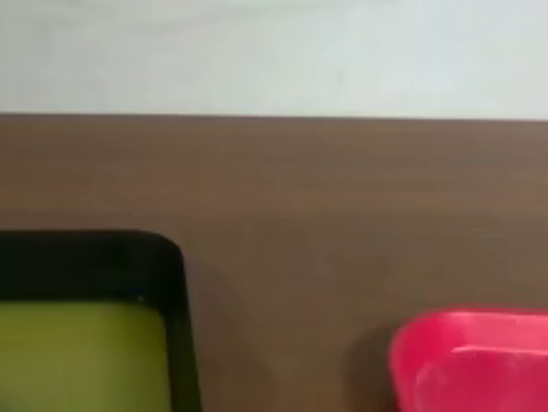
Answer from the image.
Prompt: Is the spot at (x=266, y=309) nearer to the point the photo was taken from than the spot at (x=278, y=147)?
Response: Yep

Prompt: Estimate how far from the lens the spot at (x=544, y=286) is. Tell me briefly.
Response: Close to 46.2 cm.

Prompt: Tell me how far it is between the spot at (x=544, y=286) and the spot at (x=278, y=147). Tell me briefly.
Response: Roughly 20.7 cm.

Prompt: Can you tell if the spot at (x=147, y=214) is more than 71 cm away from the camera?
Response: Nope

Prompt: Estimate the distance from the camera to the spot at (x=269, y=294). Tell me briefly.
Response: Approximately 42.7 cm.

Prompt: I want to know how far the spot at (x=45, y=249) is from the camera. Answer in a sentence.
Response: That's 38.0 cm.

Prompt: does the camera sit more than 80 cm from the spot at (x=1, y=385)
Response: Nope

